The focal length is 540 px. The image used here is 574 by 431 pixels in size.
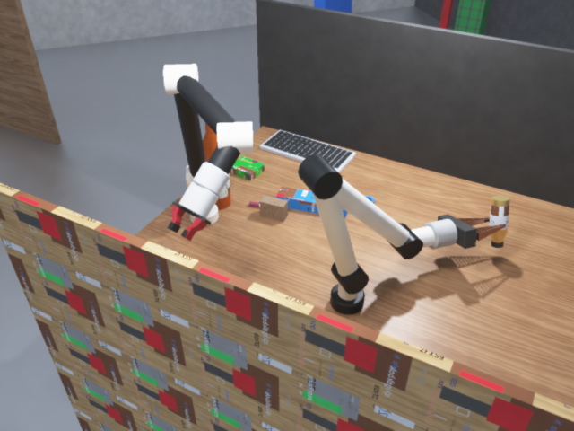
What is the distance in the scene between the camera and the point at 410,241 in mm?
1271

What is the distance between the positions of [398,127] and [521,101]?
0.37 m

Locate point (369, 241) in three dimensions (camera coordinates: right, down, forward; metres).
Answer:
(0.223, 0.072, 1.477)

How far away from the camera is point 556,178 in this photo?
61.81 inches

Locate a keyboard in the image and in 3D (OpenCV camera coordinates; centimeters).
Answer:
(306, 147), at (6.5, -22.8, 183.4)

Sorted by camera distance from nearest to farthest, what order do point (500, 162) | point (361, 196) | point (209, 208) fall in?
point (209, 208) < point (361, 196) < point (500, 162)

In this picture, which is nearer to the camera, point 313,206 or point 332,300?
point 332,300

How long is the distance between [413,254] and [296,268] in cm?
29.7

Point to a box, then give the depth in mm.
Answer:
(273, 208), 1527 mm

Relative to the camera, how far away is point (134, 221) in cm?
256.8

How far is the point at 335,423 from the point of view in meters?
0.90

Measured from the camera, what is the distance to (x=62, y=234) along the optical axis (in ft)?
3.24

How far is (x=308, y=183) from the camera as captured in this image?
3.317 ft

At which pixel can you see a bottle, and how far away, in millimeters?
(499, 218), 1364 millimeters

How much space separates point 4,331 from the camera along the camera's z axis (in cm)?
204.6

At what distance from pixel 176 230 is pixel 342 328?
0.42m

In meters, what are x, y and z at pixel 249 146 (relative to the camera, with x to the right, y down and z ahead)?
(-0.070, -0.130, 1.030)

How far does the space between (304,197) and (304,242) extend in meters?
0.16

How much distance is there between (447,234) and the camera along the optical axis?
131.1 centimetres

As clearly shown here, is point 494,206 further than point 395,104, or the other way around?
point 395,104
